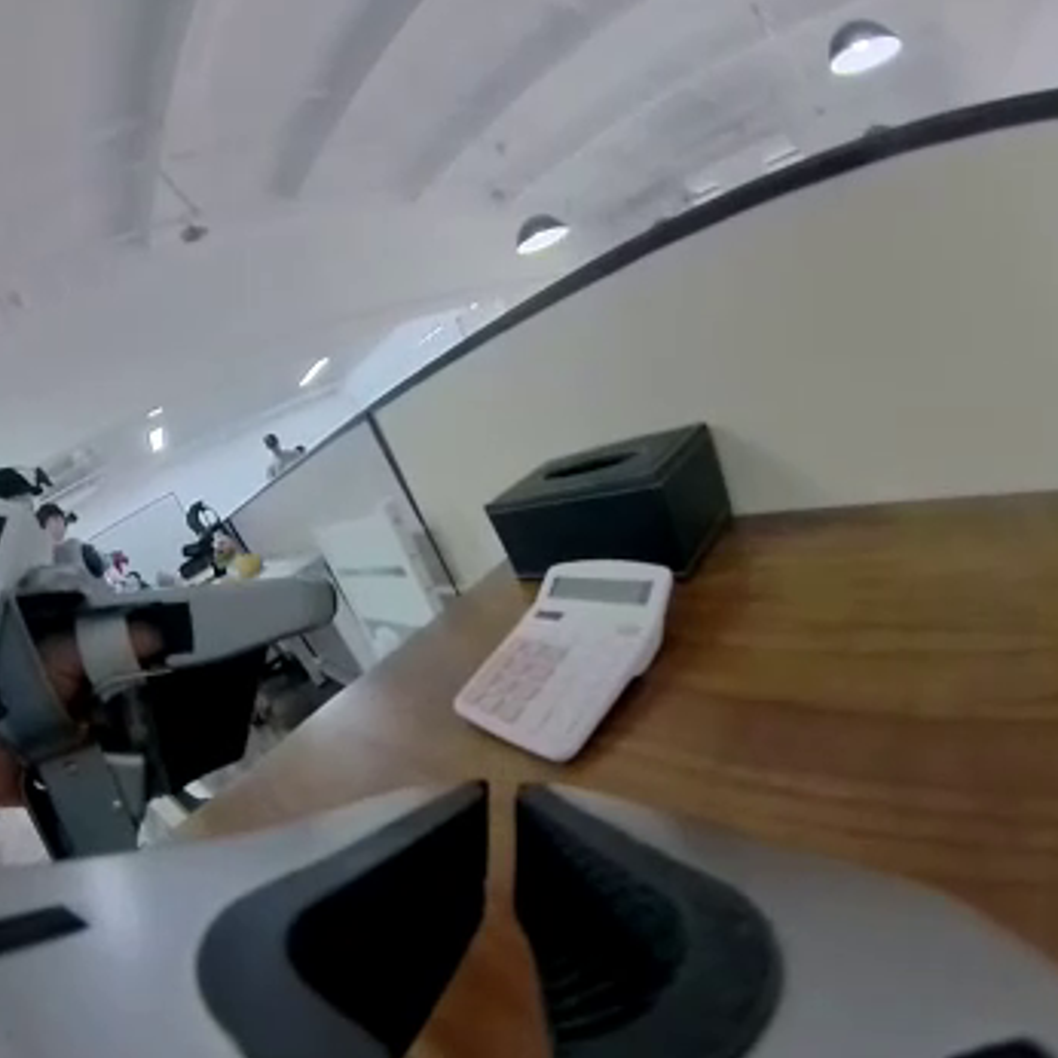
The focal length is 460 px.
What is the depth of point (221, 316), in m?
3.42
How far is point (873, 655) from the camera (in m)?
0.21
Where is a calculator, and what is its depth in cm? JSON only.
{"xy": [567, 652], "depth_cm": 30.5}
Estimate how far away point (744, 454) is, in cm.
38.7
